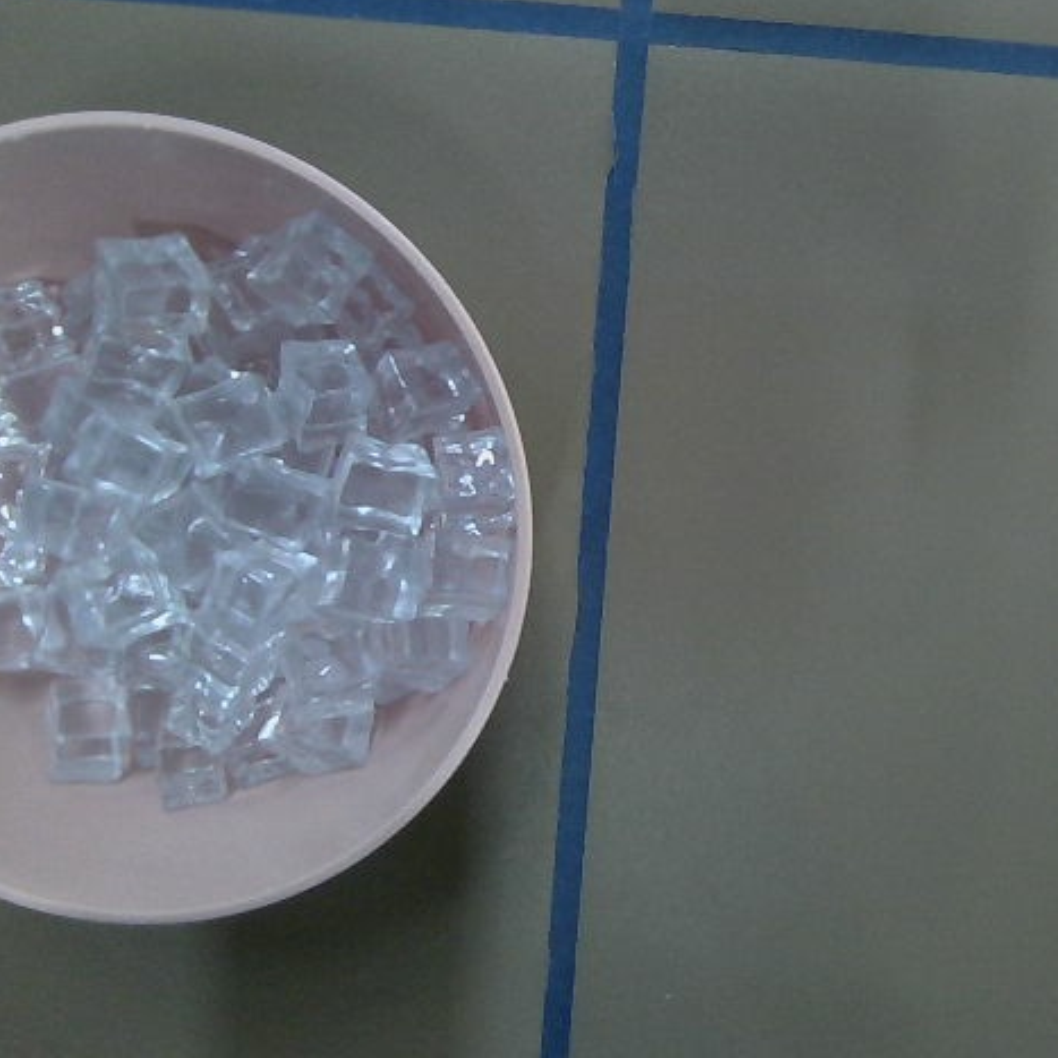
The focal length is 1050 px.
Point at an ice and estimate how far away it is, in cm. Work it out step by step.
Position in the image: (390, 479)
Opposite edges: (337, 478), (431, 494)
Apparent span = √((431 - 337)² + (494 - 478)²) = 95 px
Actual span ≈ 2.8 cm
Depth = focal length × actual span / apparent span = 1050 × 2.8 / 95 = 30.9 cm
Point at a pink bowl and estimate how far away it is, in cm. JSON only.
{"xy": [66, 180], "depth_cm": 26.9}
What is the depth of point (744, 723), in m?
0.36
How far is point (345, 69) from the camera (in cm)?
34.1
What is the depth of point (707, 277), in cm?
34.7
